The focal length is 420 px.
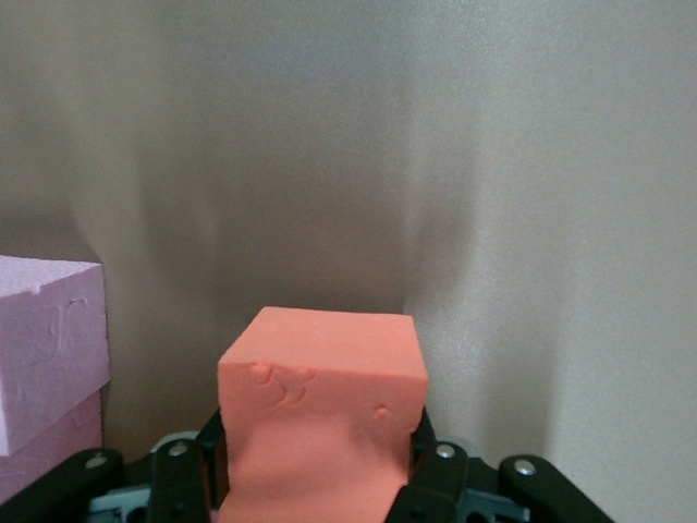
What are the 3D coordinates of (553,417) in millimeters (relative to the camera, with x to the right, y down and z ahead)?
(93, 70, 194)

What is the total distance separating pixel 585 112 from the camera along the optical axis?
0.165 m

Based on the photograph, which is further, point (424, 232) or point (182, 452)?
point (424, 232)

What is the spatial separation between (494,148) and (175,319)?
165 millimetres

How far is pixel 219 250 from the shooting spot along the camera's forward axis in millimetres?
194

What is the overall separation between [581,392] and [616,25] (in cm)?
15.1

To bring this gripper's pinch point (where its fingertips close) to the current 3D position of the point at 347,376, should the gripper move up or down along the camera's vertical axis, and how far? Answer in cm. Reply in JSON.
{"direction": "up", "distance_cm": 3.1}

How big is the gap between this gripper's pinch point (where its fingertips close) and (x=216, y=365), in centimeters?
7.2

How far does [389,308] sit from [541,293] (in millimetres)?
66

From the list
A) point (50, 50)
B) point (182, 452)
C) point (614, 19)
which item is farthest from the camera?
point (50, 50)

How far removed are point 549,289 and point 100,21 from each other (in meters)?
0.223

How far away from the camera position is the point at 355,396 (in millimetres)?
122

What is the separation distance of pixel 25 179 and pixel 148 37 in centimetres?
9.0

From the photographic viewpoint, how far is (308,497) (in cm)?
12.9

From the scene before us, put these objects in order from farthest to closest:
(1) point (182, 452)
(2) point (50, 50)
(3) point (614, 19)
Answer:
(2) point (50, 50), (3) point (614, 19), (1) point (182, 452)

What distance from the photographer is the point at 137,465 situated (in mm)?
115

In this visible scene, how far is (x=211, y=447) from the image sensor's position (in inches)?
4.75

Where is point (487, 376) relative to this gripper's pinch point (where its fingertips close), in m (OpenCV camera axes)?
(0.072, -0.012, 0.029)

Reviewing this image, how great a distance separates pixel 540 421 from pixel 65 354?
216 millimetres

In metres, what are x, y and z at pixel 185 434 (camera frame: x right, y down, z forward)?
(-0.083, 0.083, 0.208)

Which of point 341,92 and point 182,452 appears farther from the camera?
point 341,92

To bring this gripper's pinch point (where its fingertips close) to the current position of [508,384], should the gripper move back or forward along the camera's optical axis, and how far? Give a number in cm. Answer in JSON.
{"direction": "forward", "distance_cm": 2.8}

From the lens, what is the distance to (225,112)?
18.0 cm

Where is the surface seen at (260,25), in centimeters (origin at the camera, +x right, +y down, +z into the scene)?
(-3.7, -9.8, 17.1)

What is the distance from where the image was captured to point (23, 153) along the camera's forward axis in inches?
7.65

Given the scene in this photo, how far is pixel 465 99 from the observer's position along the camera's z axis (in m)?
0.168
